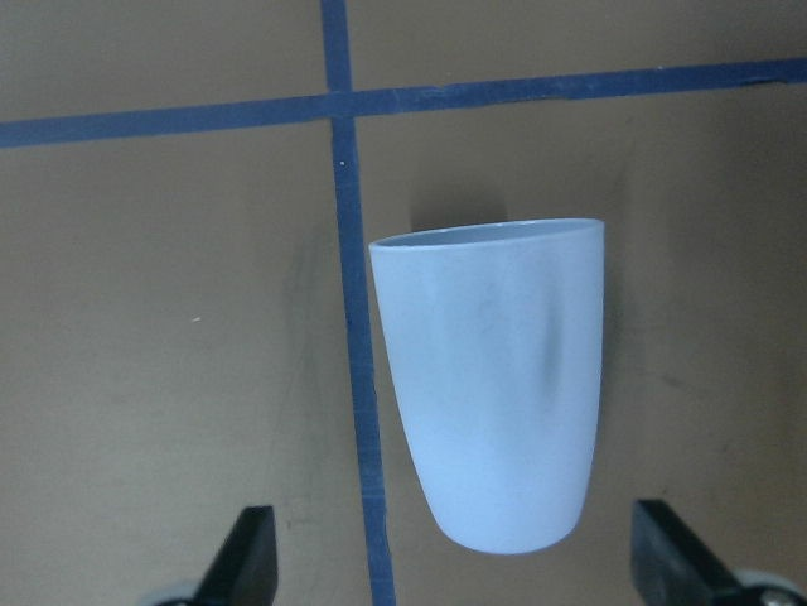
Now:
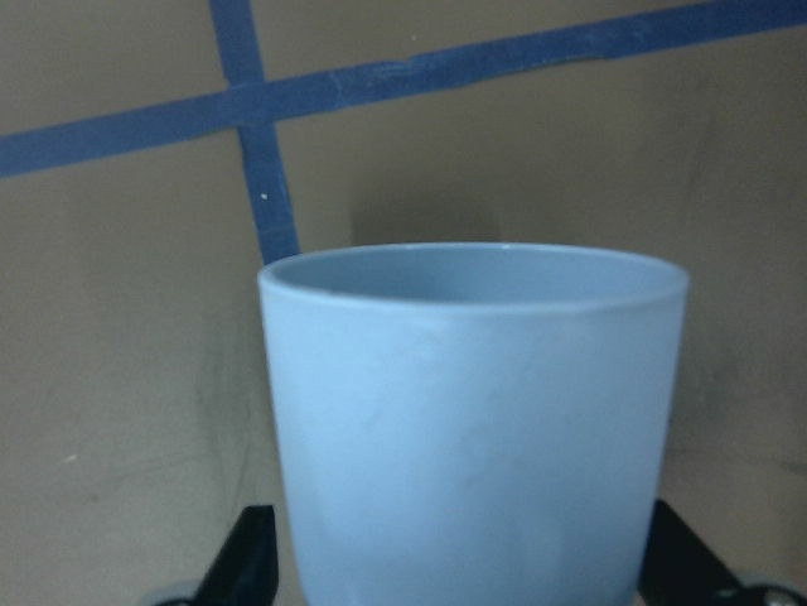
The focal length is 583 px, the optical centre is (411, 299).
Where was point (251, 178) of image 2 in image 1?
[336, 151]
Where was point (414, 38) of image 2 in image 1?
[448, 74]
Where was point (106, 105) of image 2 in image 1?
[250, 95]
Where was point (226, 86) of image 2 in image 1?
[327, 91]
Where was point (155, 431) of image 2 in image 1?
[254, 307]
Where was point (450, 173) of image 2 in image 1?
[462, 161]
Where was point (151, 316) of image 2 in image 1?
[261, 232]
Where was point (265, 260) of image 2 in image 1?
[338, 205]
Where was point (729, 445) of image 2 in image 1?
[628, 360]
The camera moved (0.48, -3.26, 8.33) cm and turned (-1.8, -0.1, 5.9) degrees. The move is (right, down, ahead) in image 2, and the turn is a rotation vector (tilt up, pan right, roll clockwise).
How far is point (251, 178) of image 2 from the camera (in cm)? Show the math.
In image 1: (336, 151)
Lens distortion: small
With the camera's turn undone = (336, 151) rotated by (1.8, 0.1, -5.9) degrees = (321, 140)
Parallax in x = 321 − 251 = 70 px
Pixels from centre = 321 − 411 = -90 px
Depth = (focal length × move right − pixels from centre × move ahead) / parallax = (583 × 0.48 − (-90) × 8.33) / 70 = (279.84 − (-749.7)) / 70 = 1029.54 / 70 = 14.7 cm
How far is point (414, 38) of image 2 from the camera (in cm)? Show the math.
In image 1: (448, 74)
Lens distortion: small
With the camera's turn undone = (448, 74) rotated by (1.8, 0.1, -5.9) degrees = (425, 50)
Parallax in y = 50 − 38 = 12 px
Pixels from centre = 50 − 299 = -249 px
Depth = (focal length × move down − pixels from centre × move ahead) / parallax = (583 × (-3.26) − (-249) × 8.33) / 12 = (-1900.58 − (-2074.17)) / 12 = 173.59 / 12 = 14.5 cm
